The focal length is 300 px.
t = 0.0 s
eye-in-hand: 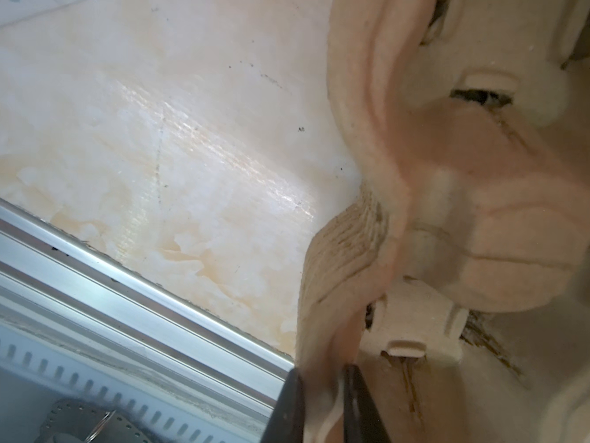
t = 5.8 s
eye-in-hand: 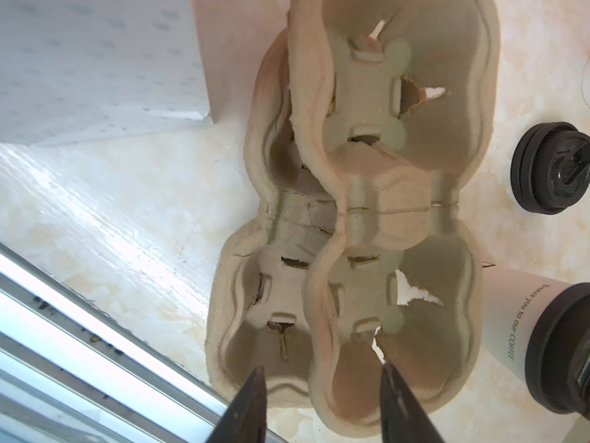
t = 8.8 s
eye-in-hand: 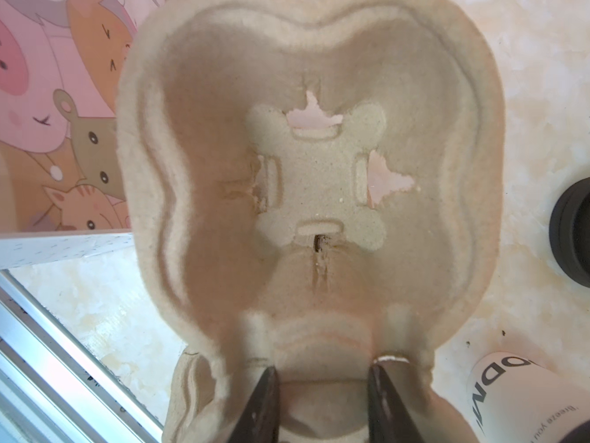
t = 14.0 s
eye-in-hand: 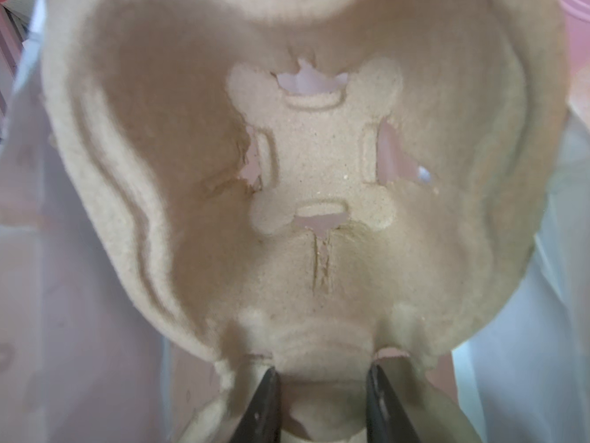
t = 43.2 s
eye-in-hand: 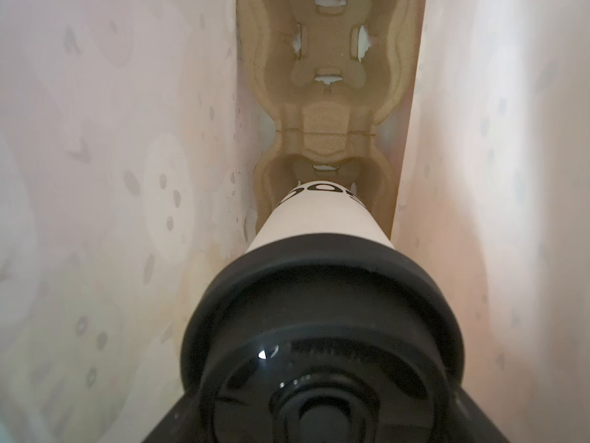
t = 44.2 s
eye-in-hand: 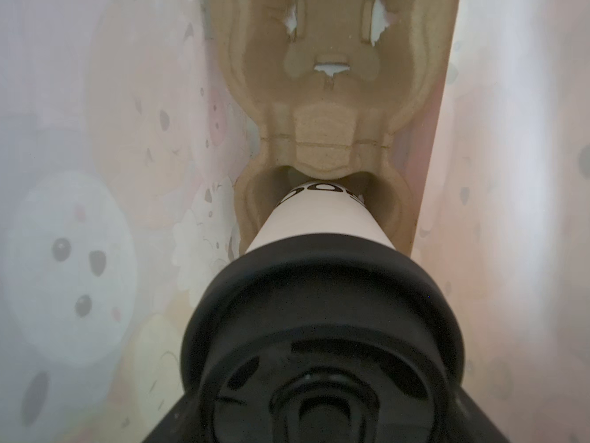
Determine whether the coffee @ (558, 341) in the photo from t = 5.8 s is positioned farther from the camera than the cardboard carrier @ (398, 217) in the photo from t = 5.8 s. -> Yes.
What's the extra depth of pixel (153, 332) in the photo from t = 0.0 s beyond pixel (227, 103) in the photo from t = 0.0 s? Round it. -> Approx. 7 centimeters.
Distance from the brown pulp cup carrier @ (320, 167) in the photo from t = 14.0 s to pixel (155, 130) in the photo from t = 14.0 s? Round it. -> Approx. 6 centimeters.
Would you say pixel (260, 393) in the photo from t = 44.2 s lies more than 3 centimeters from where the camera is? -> Yes.
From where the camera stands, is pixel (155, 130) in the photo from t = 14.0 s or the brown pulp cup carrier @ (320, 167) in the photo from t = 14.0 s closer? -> Pixel (155, 130) in the photo from t = 14.0 s.
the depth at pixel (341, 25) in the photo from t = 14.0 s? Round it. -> Approx. 6 centimeters.
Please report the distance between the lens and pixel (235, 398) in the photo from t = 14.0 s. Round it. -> Approx. 9 centimeters.
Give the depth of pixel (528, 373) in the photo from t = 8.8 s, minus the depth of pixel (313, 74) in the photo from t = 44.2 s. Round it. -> 4 centimeters.
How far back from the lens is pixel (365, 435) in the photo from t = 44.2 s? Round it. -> Approx. 7 centimeters.
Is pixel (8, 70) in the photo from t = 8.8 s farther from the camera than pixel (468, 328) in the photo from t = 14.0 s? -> Yes.
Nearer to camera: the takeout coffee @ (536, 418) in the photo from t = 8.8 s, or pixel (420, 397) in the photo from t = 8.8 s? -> Pixel (420, 397) in the photo from t = 8.8 s.
